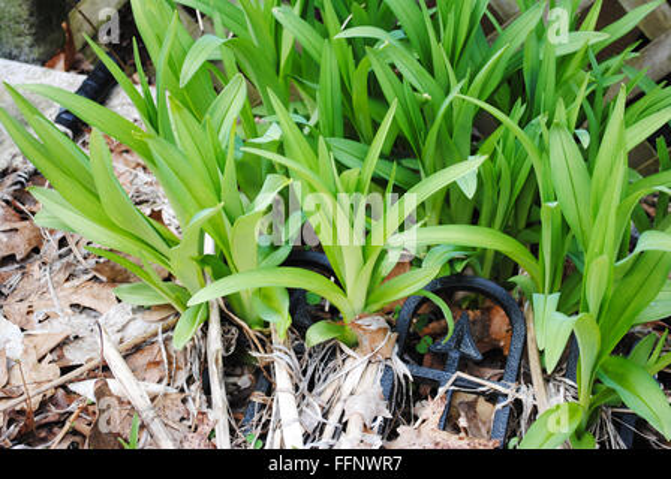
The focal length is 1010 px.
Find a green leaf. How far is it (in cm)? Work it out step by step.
Position in the image: (472, 241)
Opposite edges: (390, 238), (536, 261)
Apparent size = sqrt((536 - 390)^2 + (261 - 238)^2) = 148 px
True size ≈ 16.4 cm
Distance = focal length * true size / apparent size = 1010 * 16.4 / 148 = 111.9 cm
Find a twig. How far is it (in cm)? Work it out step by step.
Position in the image: (216, 367)
Opposite edges: (207, 235), (222, 448)
Apparent size = sqrt((222 - 207)^2 + (448 - 235)^2) = 214 px
True size ≈ 24.8 cm
Distance = focal length * true size / apparent size = 1010 * 24.8 / 214 = 117.0 cm
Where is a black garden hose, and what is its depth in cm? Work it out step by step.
Position in the image: (89, 92)
Opposite edges: (65, 127), (108, 71)
Apparent size = sqrt((108 - 65)^2 + (127 - 71)^2) = 71 px
True size ≈ 11.6 cm
Distance = focal length * true size / apparent size = 1010 * 11.6 / 71 = 165.0 cm
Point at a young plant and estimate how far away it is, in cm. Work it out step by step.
Position in the image: (345, 231)
Opposite edges: (312, 342), (393, 105)
Apparent size = sqrt((393 - 312)^2 + (342 - 105)^2) = 250 px
True size ≈ 27.5 cm
Distance = focal length * true size / apparent size = 1010 * 27.5 / 250 = 111.1 cm
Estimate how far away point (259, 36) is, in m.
1.236
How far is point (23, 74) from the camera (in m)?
1.646
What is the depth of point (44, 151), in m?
1.122
